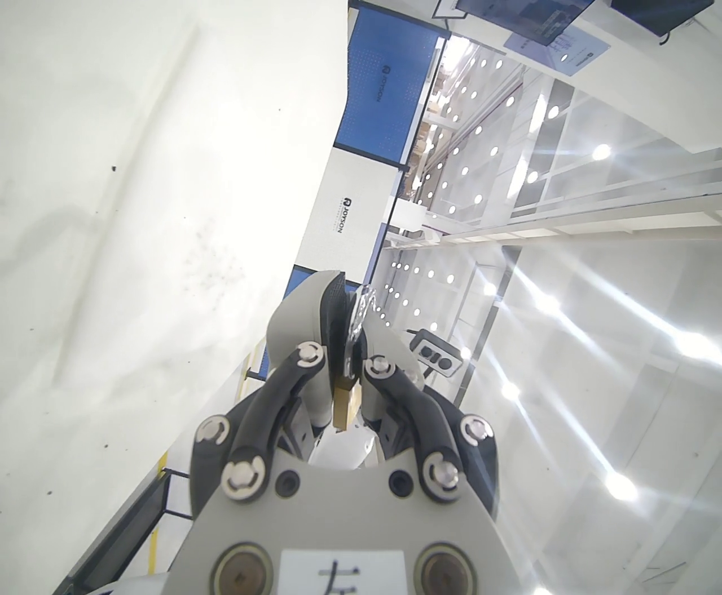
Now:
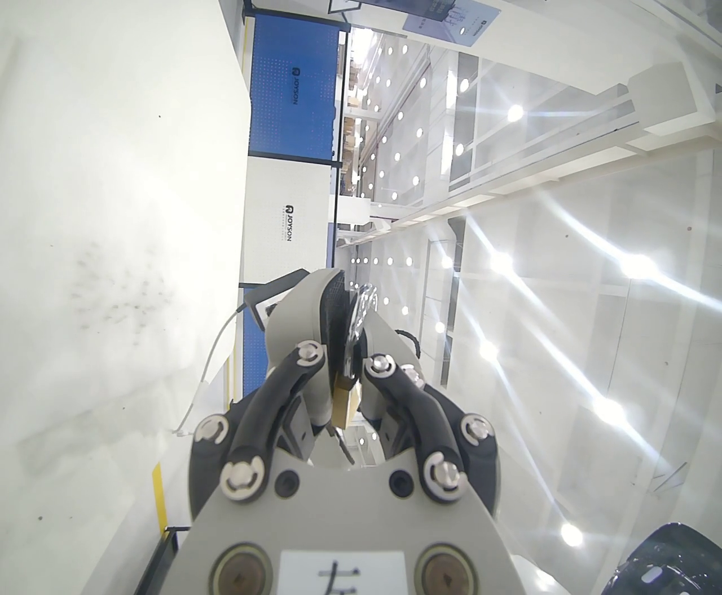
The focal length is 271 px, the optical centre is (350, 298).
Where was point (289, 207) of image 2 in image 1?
[347, 200]
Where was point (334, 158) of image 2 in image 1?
[402, 160]
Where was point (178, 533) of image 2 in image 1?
[173, 476]
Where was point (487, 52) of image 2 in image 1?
[586, 85]
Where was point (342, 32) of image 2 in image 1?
[441, 38]
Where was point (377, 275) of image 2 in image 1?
[414, 284]
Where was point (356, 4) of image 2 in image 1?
[462, 14]
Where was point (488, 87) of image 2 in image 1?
[578, 120]
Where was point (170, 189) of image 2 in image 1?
[271, 177]
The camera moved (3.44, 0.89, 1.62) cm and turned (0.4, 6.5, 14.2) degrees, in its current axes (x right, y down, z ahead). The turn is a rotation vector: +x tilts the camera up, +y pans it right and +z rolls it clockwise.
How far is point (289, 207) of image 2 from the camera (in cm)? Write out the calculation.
Match in image 1: (347, 200)
Lens distortion: small
With the camera's turn undone = (347, 200) rotated by (-0.4, -6.5, -14.2) degrees = (292, 208)
Disparity in x = 292 - 289 = 3 px, too small to triangulate
Depth ~ 275.1 cm
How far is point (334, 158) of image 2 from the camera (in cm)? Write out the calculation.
Match in image 1: (402, 160)
Lens distortion: small
With the camera's turn undone = (402, 160) rotated by (-0.4, -6.5, -14.2) degrees = (336, 159)
Disparity in x = 336 - 334 = 2 px, too small to triangulate
Depth ~ 272.2 cm
